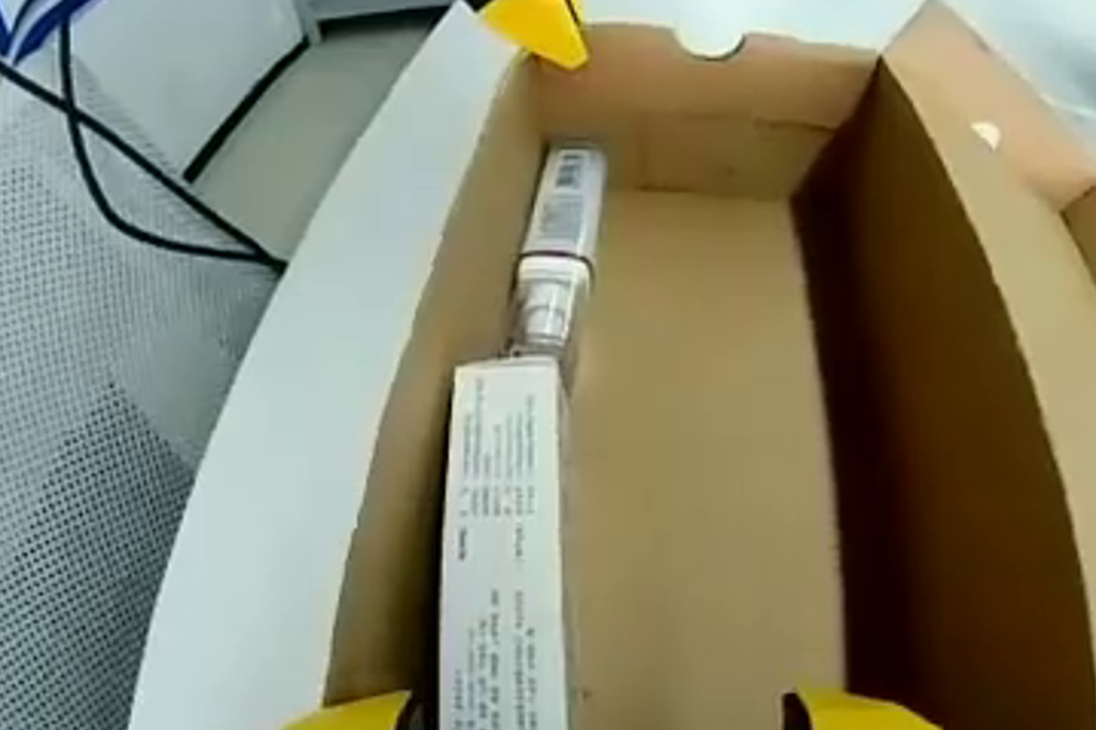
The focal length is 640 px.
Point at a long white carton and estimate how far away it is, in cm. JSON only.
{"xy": [502, 606], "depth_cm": 13.4}
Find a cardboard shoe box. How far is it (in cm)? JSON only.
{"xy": [902, 447], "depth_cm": 20.7}
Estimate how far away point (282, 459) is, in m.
0.23
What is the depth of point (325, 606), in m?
0.20
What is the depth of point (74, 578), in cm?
19.0
